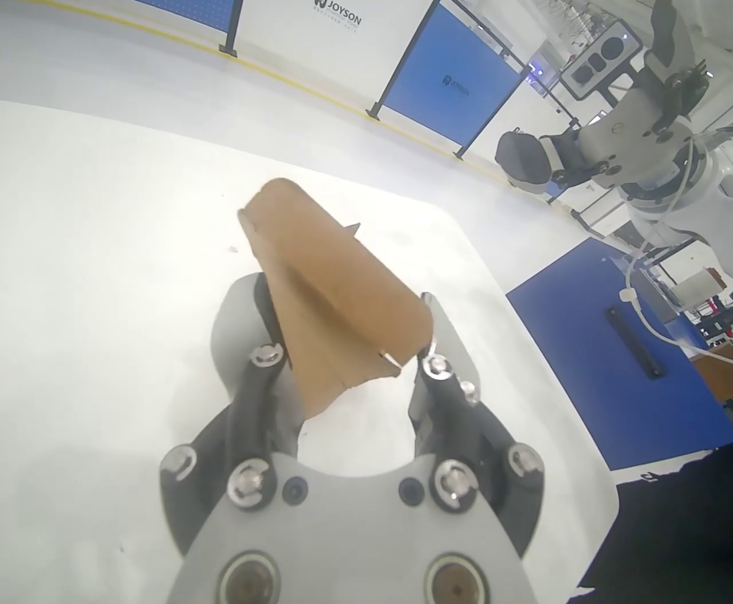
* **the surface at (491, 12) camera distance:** 2.87 m
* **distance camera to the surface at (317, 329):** 0.09 m
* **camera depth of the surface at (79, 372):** 0.16 m
